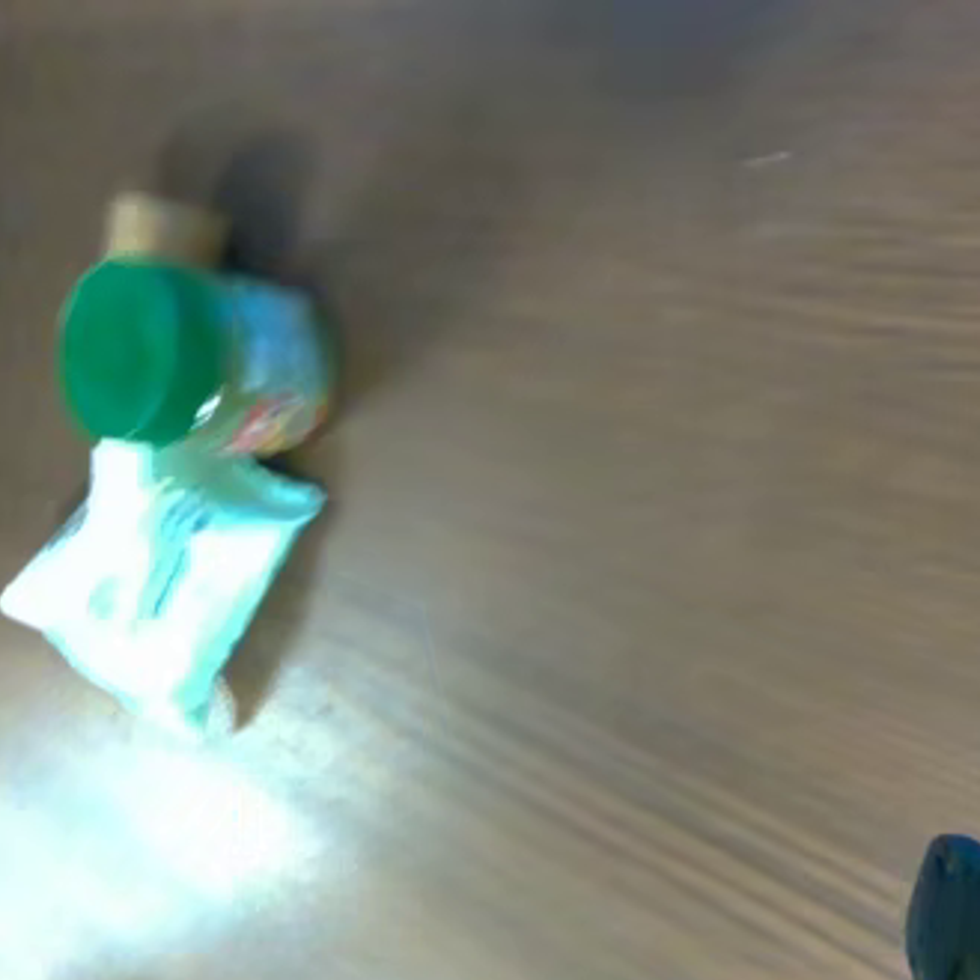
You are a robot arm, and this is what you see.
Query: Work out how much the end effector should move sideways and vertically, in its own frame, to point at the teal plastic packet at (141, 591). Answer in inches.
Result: left: 4.5 inches, down: 4.5 inches
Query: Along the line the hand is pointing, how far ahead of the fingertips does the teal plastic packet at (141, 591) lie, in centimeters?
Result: approximately 27.7 centimeters
